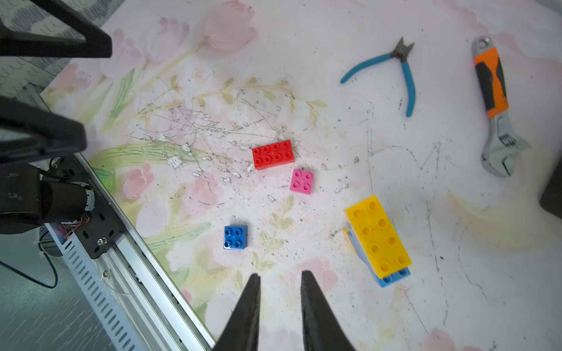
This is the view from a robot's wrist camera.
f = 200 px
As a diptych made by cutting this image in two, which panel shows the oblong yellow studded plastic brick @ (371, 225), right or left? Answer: Right.
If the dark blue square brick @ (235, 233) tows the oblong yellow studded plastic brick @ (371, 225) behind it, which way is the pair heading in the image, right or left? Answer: Left.
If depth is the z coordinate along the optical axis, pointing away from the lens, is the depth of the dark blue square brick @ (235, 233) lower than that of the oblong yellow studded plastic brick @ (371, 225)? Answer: No.
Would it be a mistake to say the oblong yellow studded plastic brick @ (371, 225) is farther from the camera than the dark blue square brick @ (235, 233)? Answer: Yes.
